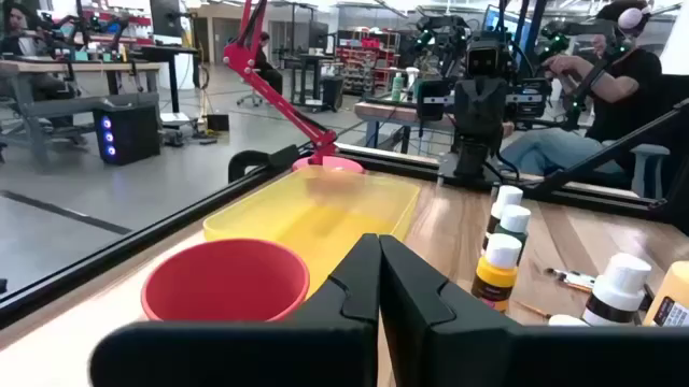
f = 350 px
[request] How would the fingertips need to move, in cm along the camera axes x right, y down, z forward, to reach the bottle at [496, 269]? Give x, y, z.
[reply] (12.1, 4.5, 19.5)
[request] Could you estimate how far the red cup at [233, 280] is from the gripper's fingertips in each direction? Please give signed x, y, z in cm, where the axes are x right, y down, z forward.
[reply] (-8.6, 3.7, 12.3)
